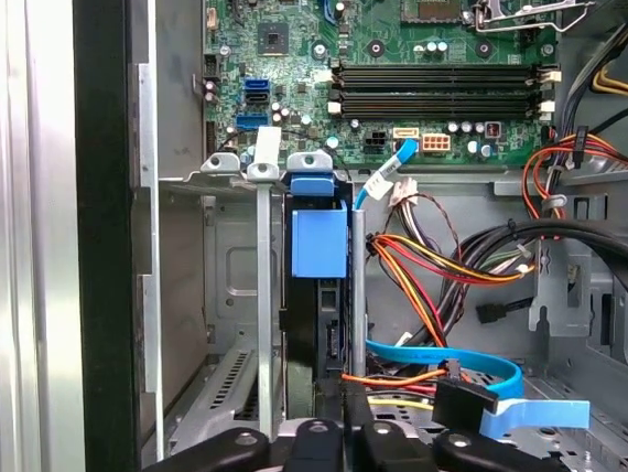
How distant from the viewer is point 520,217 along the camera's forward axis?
0.318 meters

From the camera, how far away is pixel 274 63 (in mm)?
303

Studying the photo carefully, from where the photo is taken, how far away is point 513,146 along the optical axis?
0.305 meters

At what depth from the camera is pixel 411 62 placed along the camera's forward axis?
0.302m

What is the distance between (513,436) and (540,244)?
4.36 inches

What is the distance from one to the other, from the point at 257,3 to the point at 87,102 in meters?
0.192

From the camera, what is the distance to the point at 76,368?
13.20 inches

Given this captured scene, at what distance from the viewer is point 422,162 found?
0.310 meters

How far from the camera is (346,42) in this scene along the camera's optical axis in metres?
0.301

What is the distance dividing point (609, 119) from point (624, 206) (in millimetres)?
109

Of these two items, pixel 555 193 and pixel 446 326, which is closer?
pixel 446 326

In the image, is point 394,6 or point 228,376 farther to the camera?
point 394,6

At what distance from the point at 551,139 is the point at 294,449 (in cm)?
28.1

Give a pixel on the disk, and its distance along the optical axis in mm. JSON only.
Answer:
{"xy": [318, 250], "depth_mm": 169}

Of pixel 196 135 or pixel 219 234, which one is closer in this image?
pixel 196 135

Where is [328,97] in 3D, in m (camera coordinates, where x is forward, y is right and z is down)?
(0.284, 0.010, -0.091)

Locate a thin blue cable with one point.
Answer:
(508, 381)

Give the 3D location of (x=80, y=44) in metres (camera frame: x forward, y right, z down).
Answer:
(0.149, -0.081, -0.066)

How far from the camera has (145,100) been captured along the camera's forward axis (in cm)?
15.6
